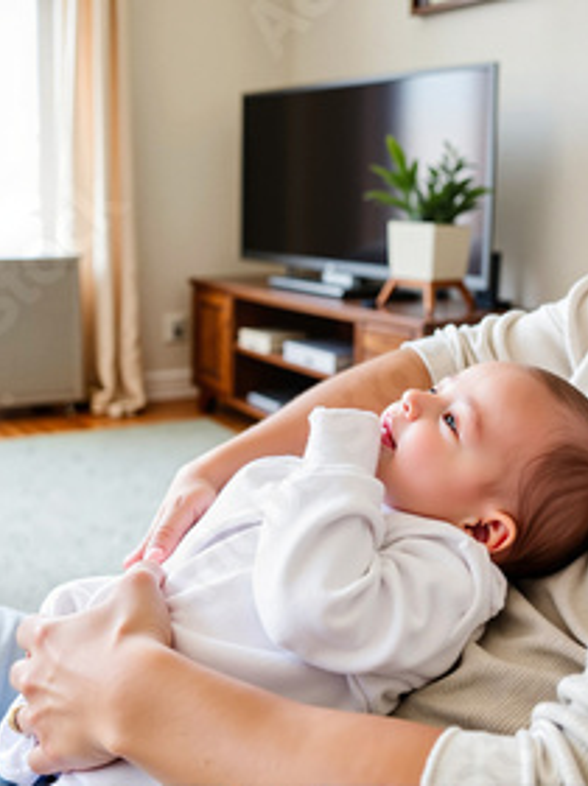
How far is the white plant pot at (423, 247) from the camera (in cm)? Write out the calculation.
Opposite edges: (387, 249), (470, 249)
Physical span ≈ 27.2 cm
Span in the image = 470 - 387 = 83 px
Focal length ≈ 1060 px
Distance from the camera = focal length · physical span / span in the image = 1060 · 27.2 / 83 = 347.4 cm
